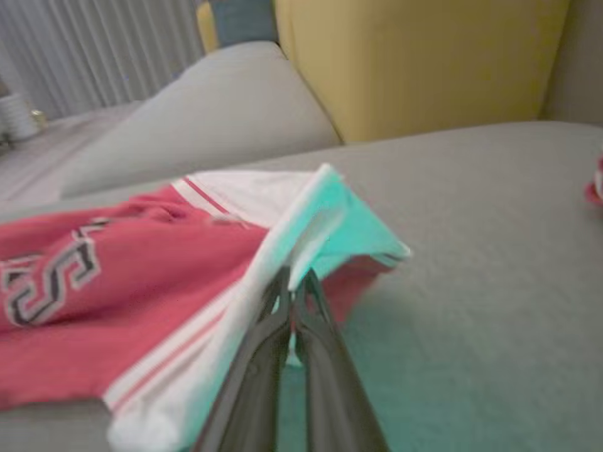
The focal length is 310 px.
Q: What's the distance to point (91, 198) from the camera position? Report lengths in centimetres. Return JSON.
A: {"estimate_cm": 37.4}
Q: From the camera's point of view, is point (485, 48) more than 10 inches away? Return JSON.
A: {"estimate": true}
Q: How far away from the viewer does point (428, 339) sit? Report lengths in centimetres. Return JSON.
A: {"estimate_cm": 14.9}
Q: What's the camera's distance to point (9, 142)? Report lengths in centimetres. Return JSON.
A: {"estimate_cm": 261.9}
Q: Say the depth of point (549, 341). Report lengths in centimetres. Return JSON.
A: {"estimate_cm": 14.2}
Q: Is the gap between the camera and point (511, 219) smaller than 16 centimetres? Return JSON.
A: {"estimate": false}
